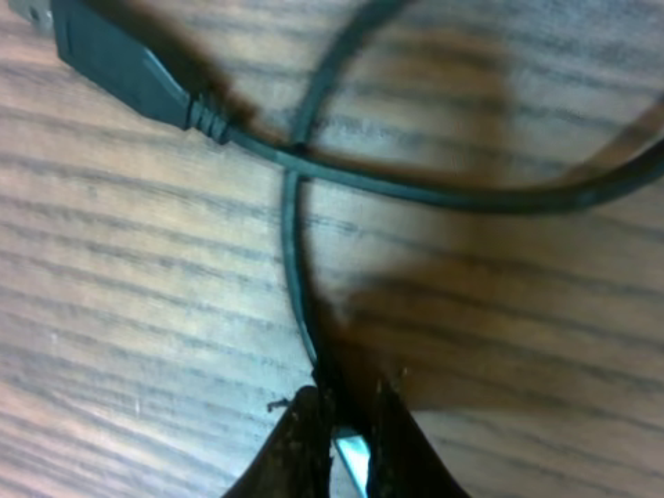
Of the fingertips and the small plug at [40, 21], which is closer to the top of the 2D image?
The small plug at [40, 21].
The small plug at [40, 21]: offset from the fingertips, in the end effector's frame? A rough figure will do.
Left 6cm, then up 8cm, then forward 3cm.
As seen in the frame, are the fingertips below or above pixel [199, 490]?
Above.
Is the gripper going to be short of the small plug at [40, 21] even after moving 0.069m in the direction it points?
No.
